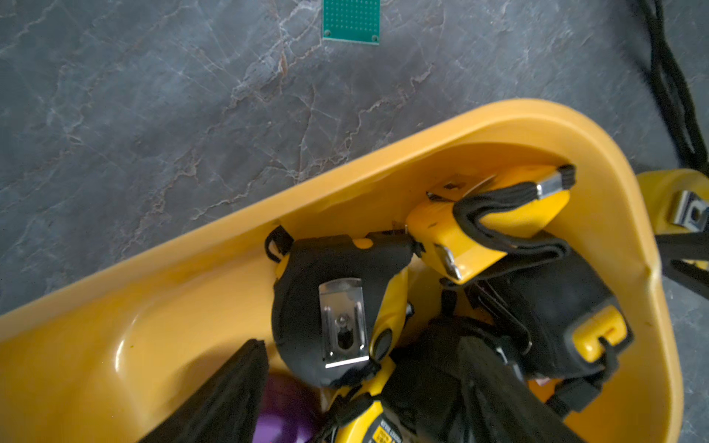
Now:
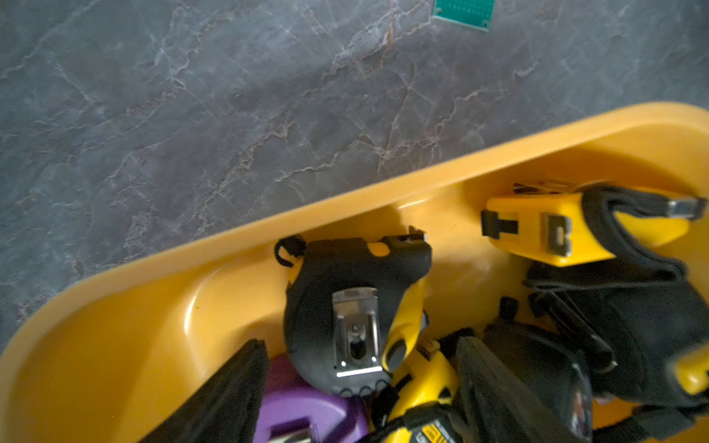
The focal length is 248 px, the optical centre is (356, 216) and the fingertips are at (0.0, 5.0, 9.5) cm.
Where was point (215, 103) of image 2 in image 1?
[117, 153]
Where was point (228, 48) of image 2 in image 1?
[122, 98]
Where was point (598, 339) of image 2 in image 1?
[516, 322]
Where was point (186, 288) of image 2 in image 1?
[116, 327]
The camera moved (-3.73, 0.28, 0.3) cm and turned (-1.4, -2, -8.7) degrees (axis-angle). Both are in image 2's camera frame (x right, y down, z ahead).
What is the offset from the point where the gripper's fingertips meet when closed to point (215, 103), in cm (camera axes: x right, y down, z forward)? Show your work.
Match in image 1: (117, 153)
Lens distortion: small
Without the rotation = (117, 153) rotated by (1.4, 2, 8.7) degrees = (144, 115)
Parallax in x = 144 − 215 = -71 px
Pixels from centre = 144 − 356 = -212 px
Depth = (focal length × move right − pixels from centre × move ahead) ÷ parallax = (248 × (-3.73) − (-212) × 0.3) ÷ (-71) = (-925.04 − (-63.6)) ÷ (-71) = -861.44 ÷ (-71) = 12.1 cm
Right of the camera ≈ -6.9 cm
Down from the camera ≈ -5.2 cm
From the fingertips = (right, down, depth) − fingertips = (-6.9, -5.2, 12.1) − (0.0, 5.0, 9.5) = (-6.9, -10.2, 2.6) cm
Between the fingers? no
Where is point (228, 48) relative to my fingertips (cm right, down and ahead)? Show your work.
Match in image 1: (122, 98)
Lens distortion: small
Without the rotation = (122, 98) rotated by (1.4, 2, 8.7) degrees = (155, 61)
Parallax in x = 155 − 228 = -73 px
Pixels from centre = 155 − 356 = -201 px
Depth = (focal length × move right − pixels from centre × move ahead) ÷ parallax = (248 × (-3.73) − (-201) × 0.3) ÷ (-73) = (-925.04 − (-60.3)) ÷ (-73) = -864.74 ÷ (-73) = 11.8 cm
Right of the camera ≈ -6.1 cm
Down from the camera ≈ -7.5 cm
From the fingertips = (right, down, depth) − fingertips = (-6.1, -7.5, 11.8) − (0.0, 5.0, 9.5) = (-6.1, -12.5, 2.3) cm
Between the fingers? no
